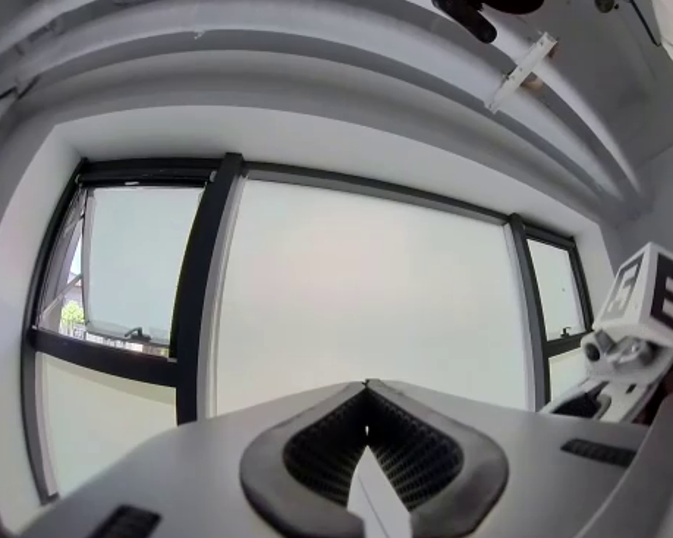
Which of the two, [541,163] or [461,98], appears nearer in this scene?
[461,98]

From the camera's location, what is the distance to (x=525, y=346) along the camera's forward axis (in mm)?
960

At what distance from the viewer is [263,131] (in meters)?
0.79

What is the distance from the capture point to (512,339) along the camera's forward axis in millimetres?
966

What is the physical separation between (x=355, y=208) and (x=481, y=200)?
2.458 ft

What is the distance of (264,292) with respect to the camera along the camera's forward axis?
829mm

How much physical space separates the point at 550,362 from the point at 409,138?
4.981 ft

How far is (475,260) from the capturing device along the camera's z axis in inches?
42.32

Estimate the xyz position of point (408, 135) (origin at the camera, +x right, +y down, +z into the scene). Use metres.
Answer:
(0.275, -0.538, 0.782)

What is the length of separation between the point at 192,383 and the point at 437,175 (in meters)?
1.29

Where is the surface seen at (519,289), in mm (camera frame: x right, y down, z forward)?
(1095, 119, 1068)

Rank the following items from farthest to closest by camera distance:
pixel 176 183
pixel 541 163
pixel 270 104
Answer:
pixel 541 163, pixel 176 183, pixel 270 104

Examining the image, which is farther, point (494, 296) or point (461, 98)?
point (494, 296)

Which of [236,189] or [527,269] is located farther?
[527,269]

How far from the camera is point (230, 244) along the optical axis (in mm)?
859

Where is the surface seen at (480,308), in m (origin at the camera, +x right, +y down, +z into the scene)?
(0.731, 0.203, 0.983)

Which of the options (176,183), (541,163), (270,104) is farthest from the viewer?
(541,163)

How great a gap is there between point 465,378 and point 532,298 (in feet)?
2.15

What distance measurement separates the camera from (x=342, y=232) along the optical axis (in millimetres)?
970

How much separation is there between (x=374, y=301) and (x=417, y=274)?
0.25 m

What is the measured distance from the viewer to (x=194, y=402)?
58.7 cm

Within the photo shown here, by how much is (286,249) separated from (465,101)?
104.2 centimetres

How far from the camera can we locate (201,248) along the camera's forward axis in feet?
2.46
